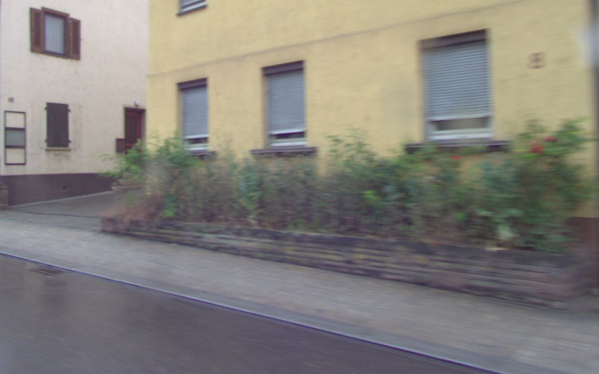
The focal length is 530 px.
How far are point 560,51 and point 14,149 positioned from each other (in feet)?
40.7

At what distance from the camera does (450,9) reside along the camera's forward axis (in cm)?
683

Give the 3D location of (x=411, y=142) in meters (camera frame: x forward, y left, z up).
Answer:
(7.02, -1.38, 0.56)

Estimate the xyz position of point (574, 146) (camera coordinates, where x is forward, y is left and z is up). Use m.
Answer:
(5.31, -2.46, 0.38)

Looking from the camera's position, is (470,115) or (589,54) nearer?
(589,54)

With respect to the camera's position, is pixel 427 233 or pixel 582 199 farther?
pixel 427 233

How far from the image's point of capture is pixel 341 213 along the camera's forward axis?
7.03 meters

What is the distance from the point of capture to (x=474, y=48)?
6.73m

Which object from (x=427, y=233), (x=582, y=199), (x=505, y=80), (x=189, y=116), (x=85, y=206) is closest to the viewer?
(x=582, y=199)

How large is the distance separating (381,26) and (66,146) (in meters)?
10.8

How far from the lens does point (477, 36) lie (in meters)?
6.66

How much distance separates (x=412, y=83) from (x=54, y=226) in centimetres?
738

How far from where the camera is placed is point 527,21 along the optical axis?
20.6 ft

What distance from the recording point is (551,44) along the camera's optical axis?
618 cm

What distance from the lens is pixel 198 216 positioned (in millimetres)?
8456

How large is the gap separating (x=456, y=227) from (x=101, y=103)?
12610mm

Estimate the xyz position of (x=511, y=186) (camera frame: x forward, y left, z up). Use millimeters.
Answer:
(6023, -2174, 22)

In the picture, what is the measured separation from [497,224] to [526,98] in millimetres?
1429

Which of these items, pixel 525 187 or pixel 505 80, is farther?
pixel 505 80

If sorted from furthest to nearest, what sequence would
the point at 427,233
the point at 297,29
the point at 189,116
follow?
1. the point at 189,116
2. the point at 297,29
3. the point at 427,233

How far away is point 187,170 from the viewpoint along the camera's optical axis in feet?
28.1

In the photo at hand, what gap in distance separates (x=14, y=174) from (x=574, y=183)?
41.2 feet

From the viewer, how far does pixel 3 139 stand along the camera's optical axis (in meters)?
12.7
